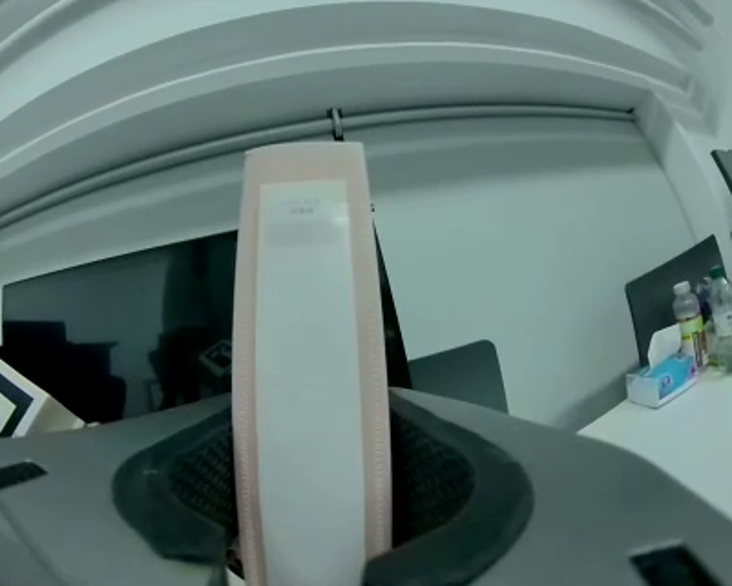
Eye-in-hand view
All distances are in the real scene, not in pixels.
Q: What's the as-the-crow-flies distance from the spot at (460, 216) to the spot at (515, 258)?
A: Approximately 8.4 in.
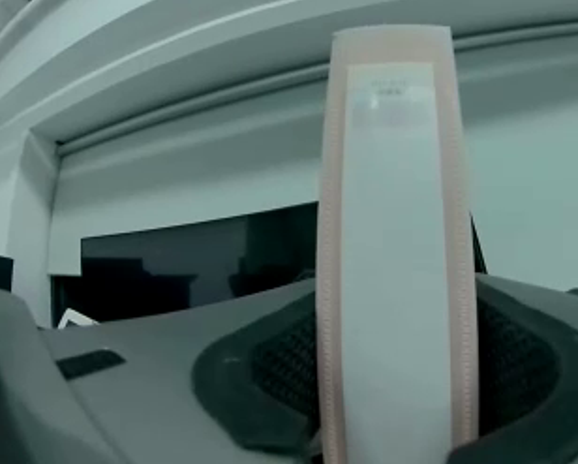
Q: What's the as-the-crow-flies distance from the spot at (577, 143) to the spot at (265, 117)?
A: Approximately 38.8 in.
